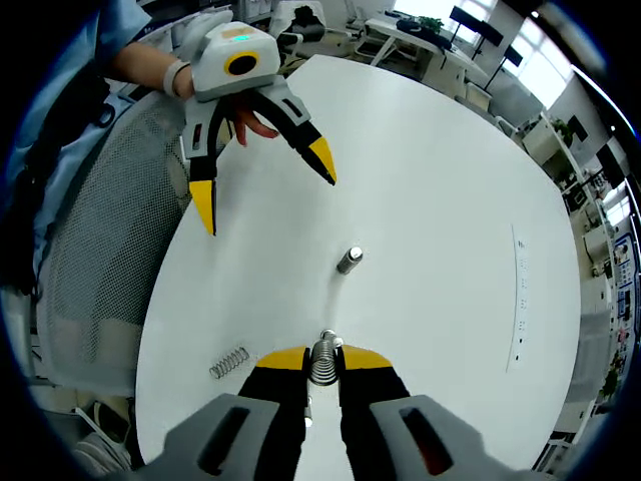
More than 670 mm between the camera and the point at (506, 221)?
no
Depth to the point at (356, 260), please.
196 mm
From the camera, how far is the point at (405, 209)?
289 mm
